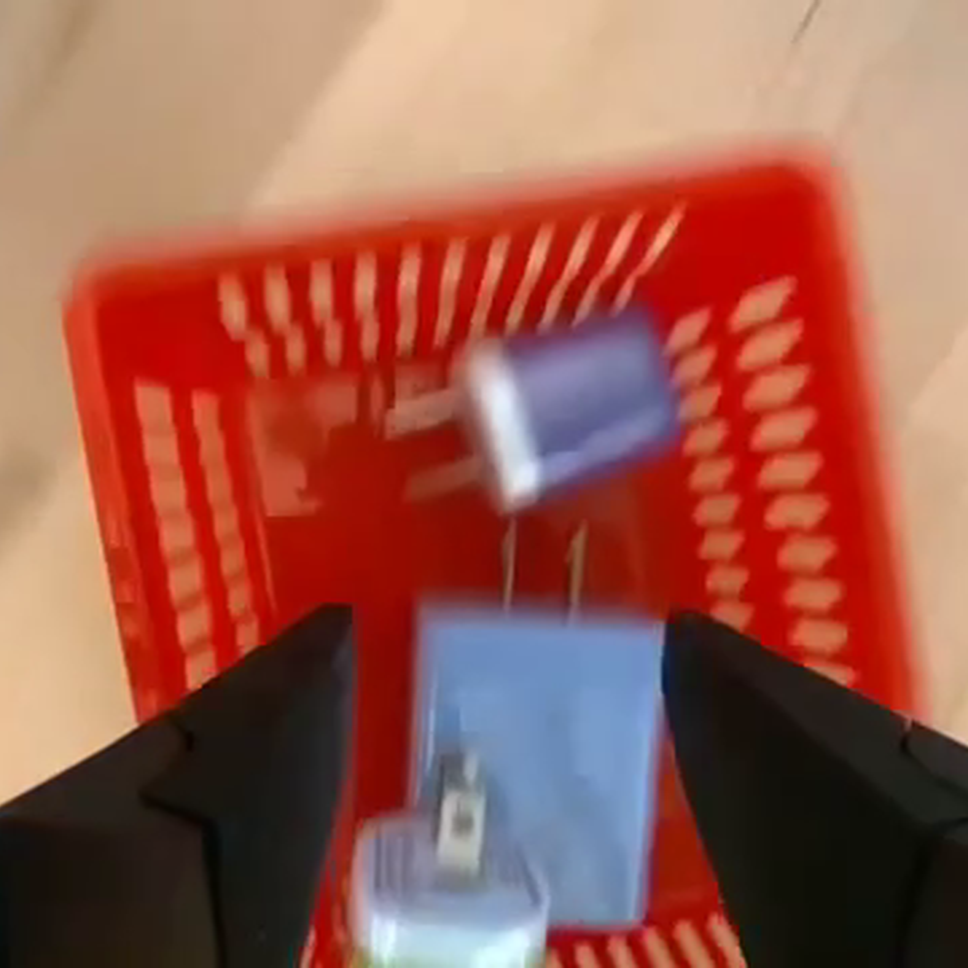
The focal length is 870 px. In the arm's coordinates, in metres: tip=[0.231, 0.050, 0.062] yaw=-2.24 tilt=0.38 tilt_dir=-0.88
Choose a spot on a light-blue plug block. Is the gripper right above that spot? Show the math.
Light-blue plug block: at (539, 681)
Where the gripper would land: (462, 608)
Error right in the image ≈ 0.013 m
Error up in the image ≈ -0.013 m
Image right, in the arm's axes = (cos(yaw), sin(yaw)) = (cos(-2.24), sin(-2.24)) = (-0.620, -0.784)
Image up, in the arm's axes = (-sin(yaw), cos(yaw)) = (0.784, -0.620)
Move = error right · image right + error up · image up = 0.013 · (-0.620, -0.784) + (-0.013) · (0.784, -0.620) = (-0.018, -0.002) m
New position = tip + move = (0.231, 0.050) + (-0.018, -0.002) = (0.213, 0.048) m
Distance to move = √((-0.018)² + (-0.002)²) = 0.018 m
Lined up (within 0.02 m)? 0.018 < 0.02, so yes
